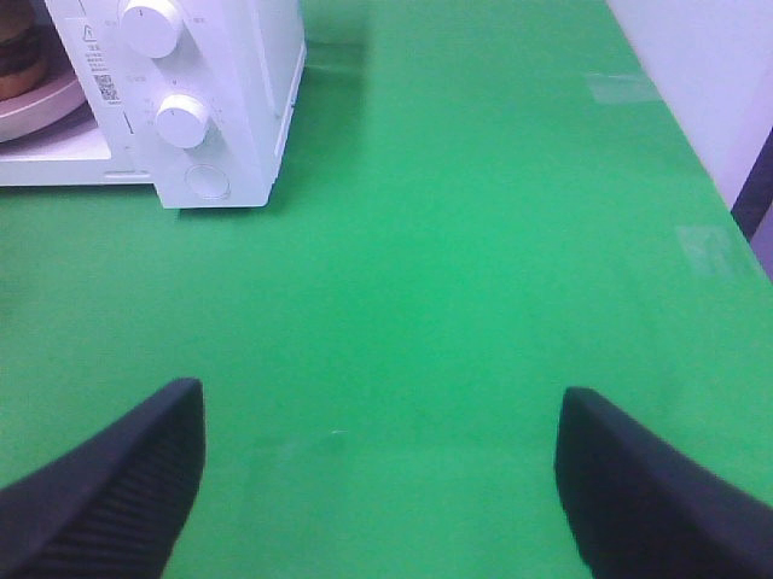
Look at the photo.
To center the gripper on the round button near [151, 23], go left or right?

left

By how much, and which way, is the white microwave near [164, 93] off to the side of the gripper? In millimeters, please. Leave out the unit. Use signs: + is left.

153

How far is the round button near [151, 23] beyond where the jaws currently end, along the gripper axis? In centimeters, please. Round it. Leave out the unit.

32

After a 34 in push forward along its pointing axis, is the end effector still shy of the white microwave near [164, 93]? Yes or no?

no

